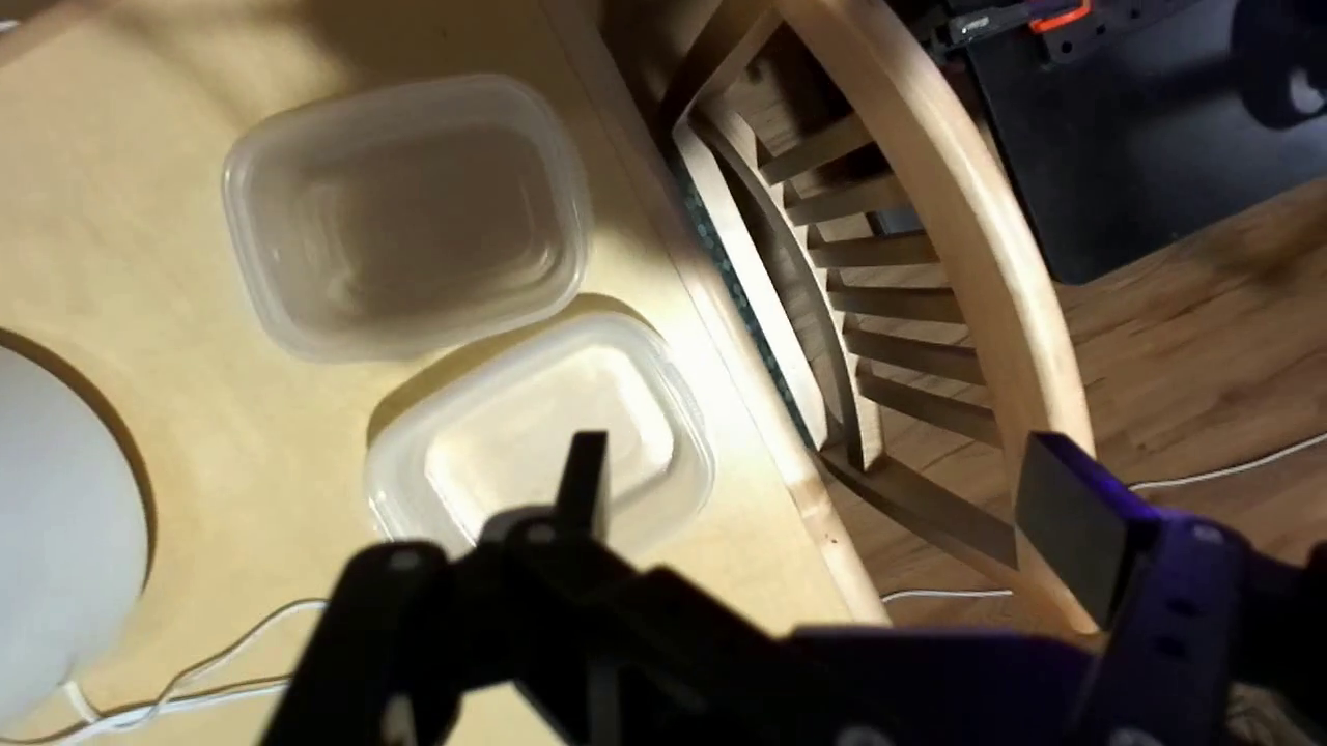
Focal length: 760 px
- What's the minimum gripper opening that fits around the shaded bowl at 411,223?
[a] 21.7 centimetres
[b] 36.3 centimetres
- a
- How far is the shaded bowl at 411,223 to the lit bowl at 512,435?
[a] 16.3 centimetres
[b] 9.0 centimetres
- a
